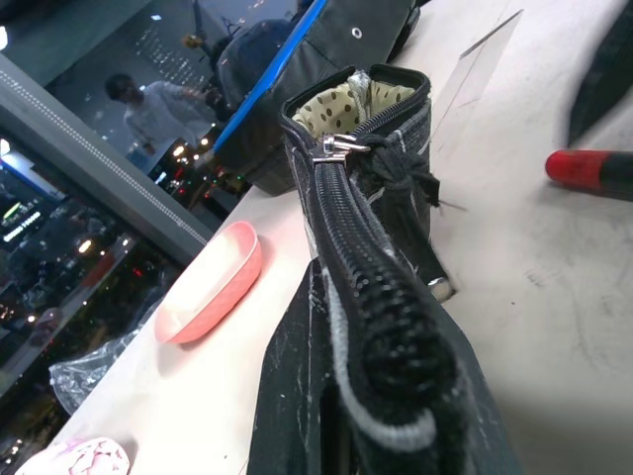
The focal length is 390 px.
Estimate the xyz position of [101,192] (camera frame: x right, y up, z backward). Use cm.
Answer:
(-44.5, 9.9, -80.3)

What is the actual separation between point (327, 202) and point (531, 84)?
274 millimetres

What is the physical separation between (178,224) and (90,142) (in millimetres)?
235

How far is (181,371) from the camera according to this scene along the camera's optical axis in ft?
1.246

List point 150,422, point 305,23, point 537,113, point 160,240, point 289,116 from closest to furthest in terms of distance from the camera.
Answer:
point 289,116, point 537,113, point 150,422, point 305,23, point 160,240

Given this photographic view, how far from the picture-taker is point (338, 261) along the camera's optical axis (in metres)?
0.066

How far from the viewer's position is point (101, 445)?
0.981 feet

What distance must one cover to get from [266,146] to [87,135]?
0.515 metres

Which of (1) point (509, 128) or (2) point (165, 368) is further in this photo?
(2) point (165, 368)

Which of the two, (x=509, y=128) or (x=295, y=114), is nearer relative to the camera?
(x=295, y=114)

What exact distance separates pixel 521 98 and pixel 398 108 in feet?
0.636

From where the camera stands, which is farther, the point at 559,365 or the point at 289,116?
the point at 289,116

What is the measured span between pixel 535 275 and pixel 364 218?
13.3 cm

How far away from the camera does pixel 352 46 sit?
447 mm

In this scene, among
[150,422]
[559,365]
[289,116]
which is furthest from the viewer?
[150,422]

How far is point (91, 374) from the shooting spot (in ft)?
2.665

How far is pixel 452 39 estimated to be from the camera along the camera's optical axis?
471 mm

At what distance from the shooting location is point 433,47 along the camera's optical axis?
502 millimetres

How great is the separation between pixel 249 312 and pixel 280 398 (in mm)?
309

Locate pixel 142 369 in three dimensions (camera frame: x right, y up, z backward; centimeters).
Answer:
(-20.6, -15.4, -46.0)

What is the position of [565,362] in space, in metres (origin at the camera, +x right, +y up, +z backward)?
(0.089, -0.044, -0.139)

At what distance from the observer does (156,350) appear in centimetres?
46.7

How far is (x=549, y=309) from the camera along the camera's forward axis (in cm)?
15.7
